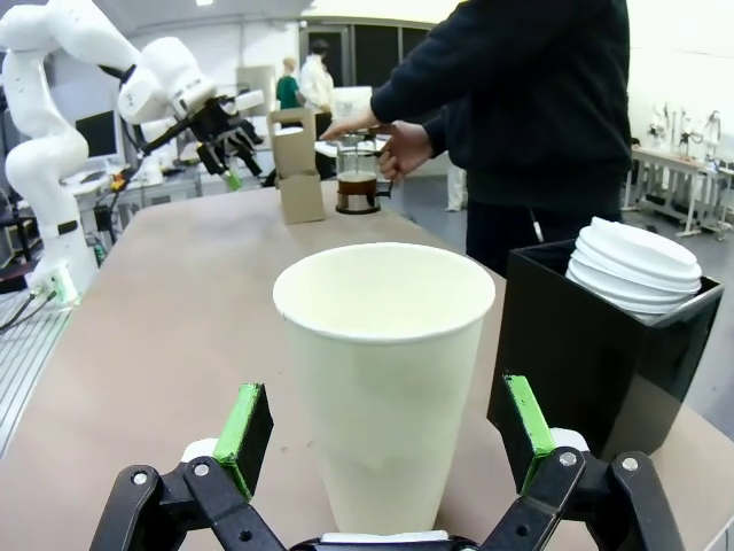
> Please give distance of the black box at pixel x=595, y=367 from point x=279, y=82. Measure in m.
My estimate is 5.259 m.
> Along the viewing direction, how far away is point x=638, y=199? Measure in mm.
I'd estimate 4595 mm.
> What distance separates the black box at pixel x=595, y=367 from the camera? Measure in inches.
7.9 in or so.
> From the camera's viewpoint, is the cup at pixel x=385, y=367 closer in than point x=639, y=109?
yes
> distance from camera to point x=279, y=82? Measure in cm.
Maybe 464.5 cm.
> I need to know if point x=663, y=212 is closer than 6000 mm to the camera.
yes
